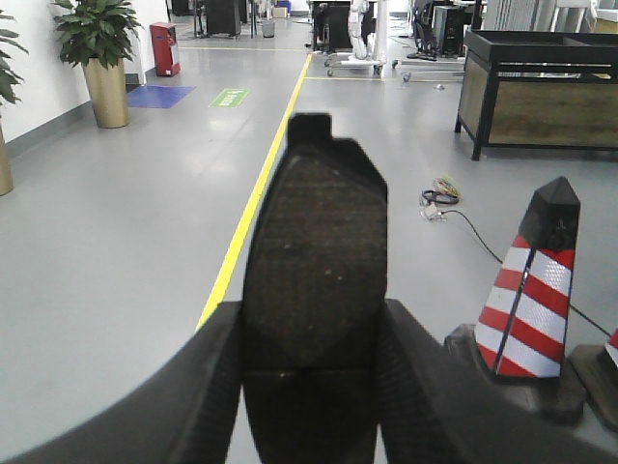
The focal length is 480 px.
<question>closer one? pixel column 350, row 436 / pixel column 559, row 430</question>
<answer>pixel column 559, row 430</answer>
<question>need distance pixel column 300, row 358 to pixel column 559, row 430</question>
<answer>6 centimetres</answer>
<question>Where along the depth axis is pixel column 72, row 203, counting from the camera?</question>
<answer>257 centimetres</answer>
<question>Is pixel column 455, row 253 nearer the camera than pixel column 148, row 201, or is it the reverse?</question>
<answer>pixel column 455, row 253</answer>
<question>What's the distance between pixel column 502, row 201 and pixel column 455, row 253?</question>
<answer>67 centimetres</answer>
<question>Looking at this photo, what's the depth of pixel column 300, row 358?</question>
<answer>12 centimetres</answer>
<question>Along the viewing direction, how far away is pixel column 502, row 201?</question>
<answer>261 centimetres</answer>
